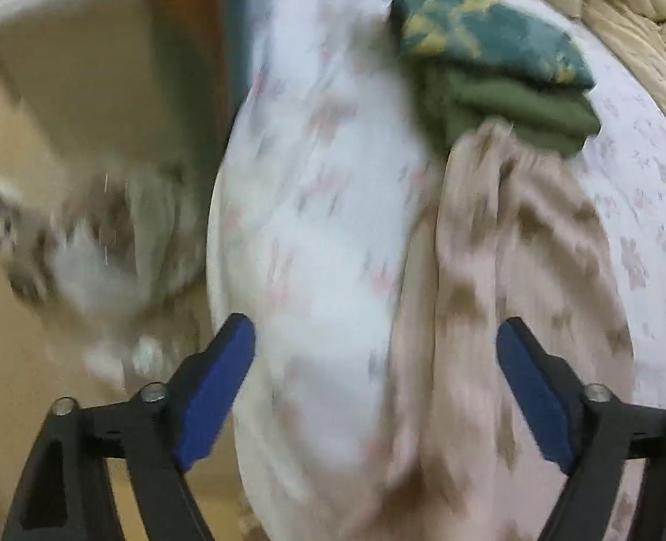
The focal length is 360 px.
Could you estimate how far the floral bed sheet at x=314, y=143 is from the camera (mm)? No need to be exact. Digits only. 305
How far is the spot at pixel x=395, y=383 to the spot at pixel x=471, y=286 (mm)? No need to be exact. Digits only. 90
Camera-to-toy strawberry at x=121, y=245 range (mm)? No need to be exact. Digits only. No toy strawberry in this image.
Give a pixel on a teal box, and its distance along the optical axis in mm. Not visible.
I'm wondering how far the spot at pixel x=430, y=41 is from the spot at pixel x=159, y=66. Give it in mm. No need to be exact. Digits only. 262
